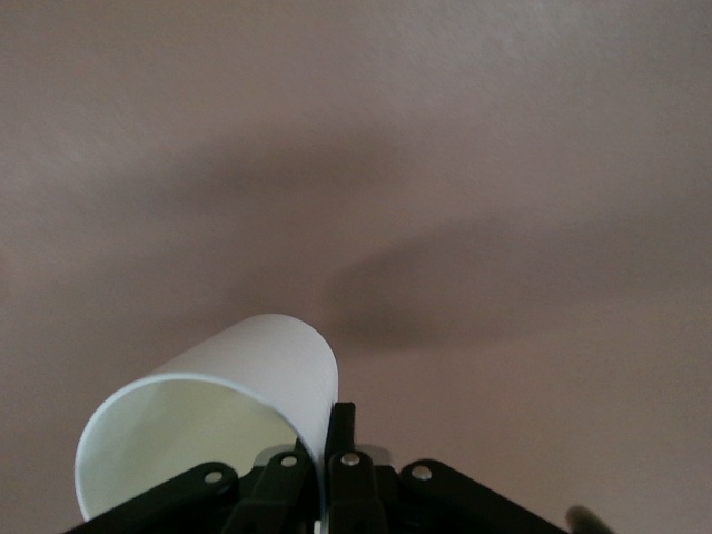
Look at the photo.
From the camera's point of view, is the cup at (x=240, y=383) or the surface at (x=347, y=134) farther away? The surface at (x=347, y=134).
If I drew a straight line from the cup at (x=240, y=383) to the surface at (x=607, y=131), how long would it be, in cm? ~20.9 centimetres.
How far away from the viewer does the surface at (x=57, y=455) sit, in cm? ~30.9 centimetres.
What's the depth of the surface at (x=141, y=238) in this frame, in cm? ~24.6 centimetres.
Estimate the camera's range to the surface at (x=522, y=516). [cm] ~9.3 centimetres.
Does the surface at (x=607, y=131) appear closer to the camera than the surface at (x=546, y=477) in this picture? Yes.
